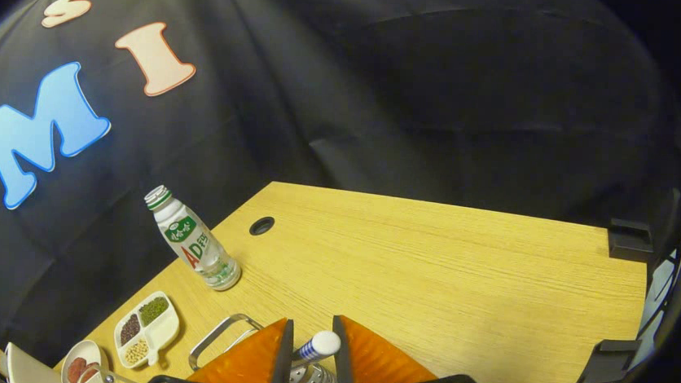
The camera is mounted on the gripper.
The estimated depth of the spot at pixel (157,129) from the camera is 0.576 metres.
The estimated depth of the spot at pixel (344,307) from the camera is 0.264 metres.
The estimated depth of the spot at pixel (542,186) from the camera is 0.514 metres.
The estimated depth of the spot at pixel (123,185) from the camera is 0.502 metres.
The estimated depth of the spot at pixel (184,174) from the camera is 0.638 metres.
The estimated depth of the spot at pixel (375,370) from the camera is 0.080 metres.
